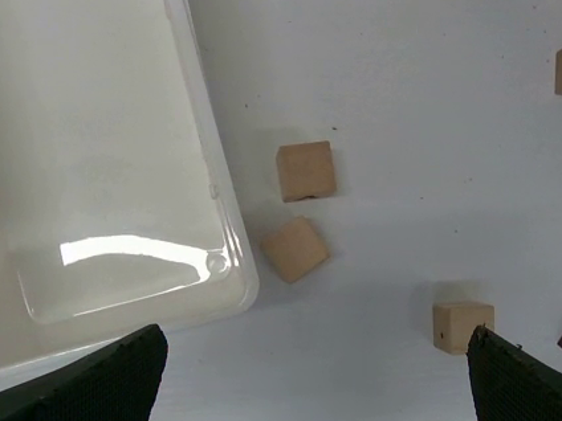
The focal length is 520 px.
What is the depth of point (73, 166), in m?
0.304
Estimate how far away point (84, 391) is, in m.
0.104
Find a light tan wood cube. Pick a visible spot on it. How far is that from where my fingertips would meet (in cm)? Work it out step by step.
Where the fingertips would meet: at (312, 334), depth ~ 14.9 cm
Light tan wood cube: at (456, 321), depth ~ 32.4 cm
Forward = object depth - fingertip depth = 32.4 - 14.9 = 17.5 cm
Right of the fingertips ~ 8.2 cm
Down from the fingertips ~ 1.1 cm
Total distance = sqrt(forward**2 + right**2 + down**2) = sqrt(17.5**2 + 8.2**2 + 1.1**2) = 19.4 cm
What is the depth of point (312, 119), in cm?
33.1
